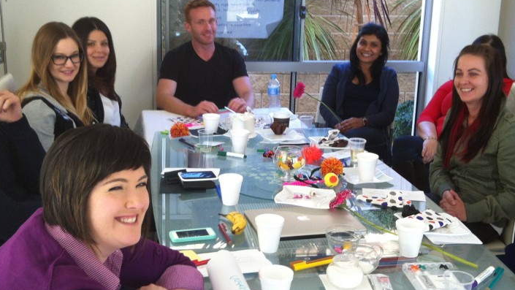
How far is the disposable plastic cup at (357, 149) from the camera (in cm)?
240.4
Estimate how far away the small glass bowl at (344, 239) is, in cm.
157.0
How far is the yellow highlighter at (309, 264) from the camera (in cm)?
152.3
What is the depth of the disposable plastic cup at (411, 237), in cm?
156.4
